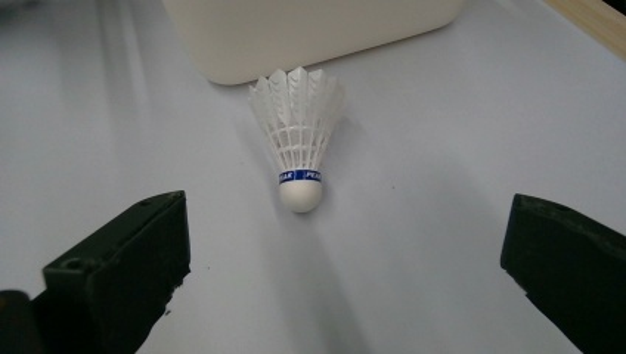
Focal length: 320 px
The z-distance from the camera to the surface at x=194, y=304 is 18.1 cm.
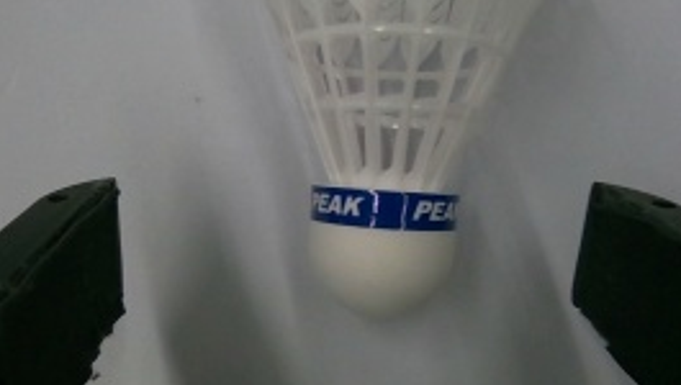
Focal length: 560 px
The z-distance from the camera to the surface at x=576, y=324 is 11.7 cm.
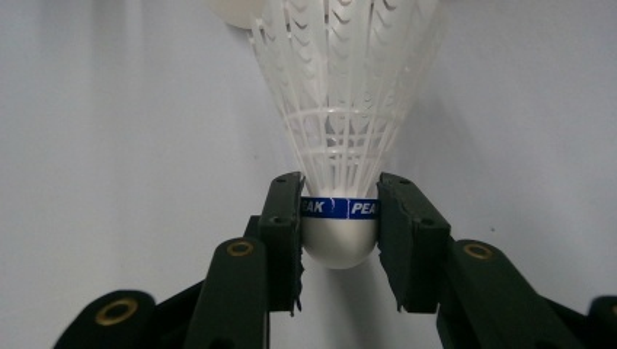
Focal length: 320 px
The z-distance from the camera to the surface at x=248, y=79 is 16.6 cm.
